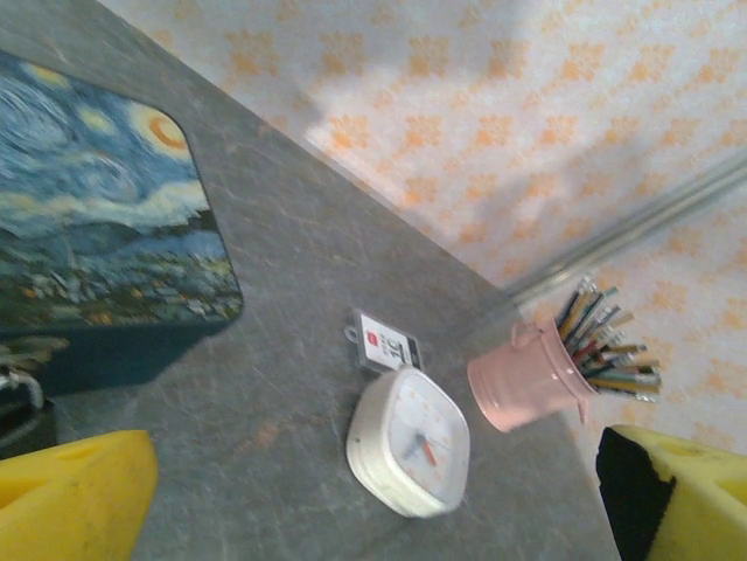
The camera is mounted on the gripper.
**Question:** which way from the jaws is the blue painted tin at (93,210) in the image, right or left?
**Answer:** Left

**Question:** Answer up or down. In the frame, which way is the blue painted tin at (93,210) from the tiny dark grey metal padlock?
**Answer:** Up

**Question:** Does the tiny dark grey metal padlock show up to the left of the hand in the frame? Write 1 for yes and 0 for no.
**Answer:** 1

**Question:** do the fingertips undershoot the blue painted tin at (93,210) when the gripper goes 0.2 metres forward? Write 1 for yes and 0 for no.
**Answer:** 0

